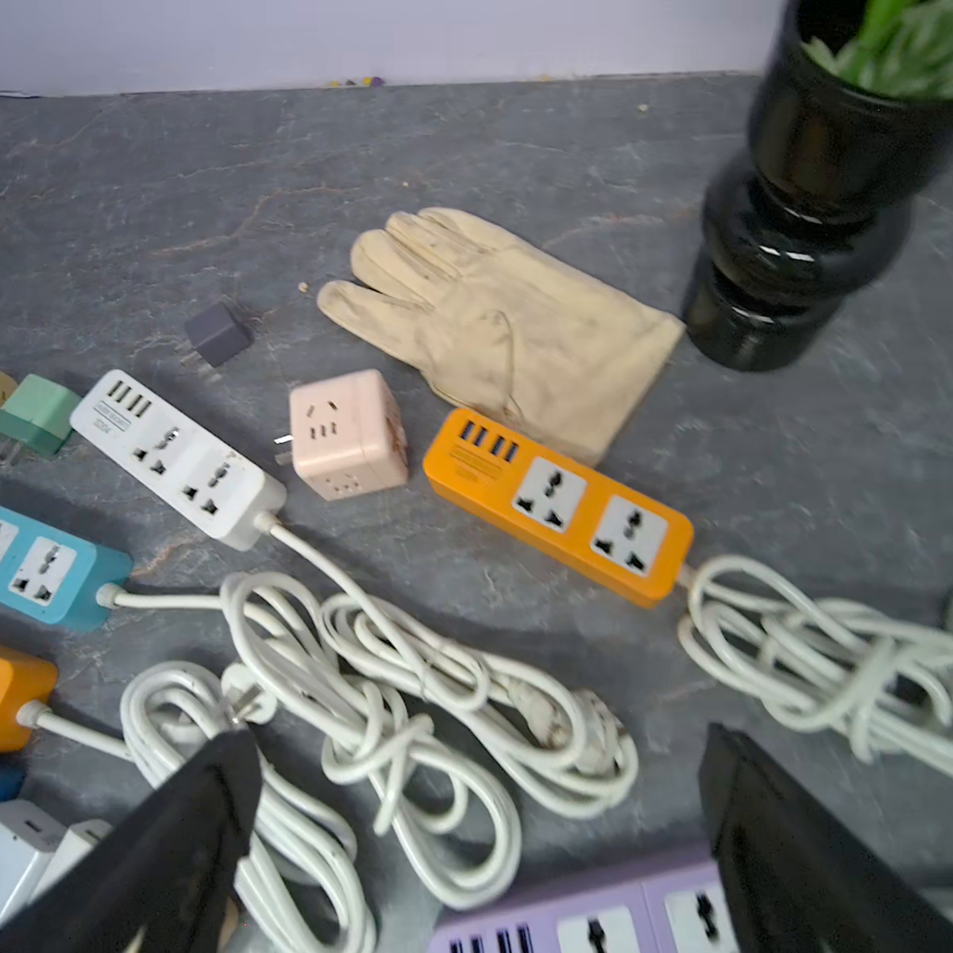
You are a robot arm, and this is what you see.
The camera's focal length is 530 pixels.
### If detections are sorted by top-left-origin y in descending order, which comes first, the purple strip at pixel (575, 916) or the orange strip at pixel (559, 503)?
the purple strip

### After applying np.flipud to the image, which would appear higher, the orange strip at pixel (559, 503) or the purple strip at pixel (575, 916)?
the purple strip

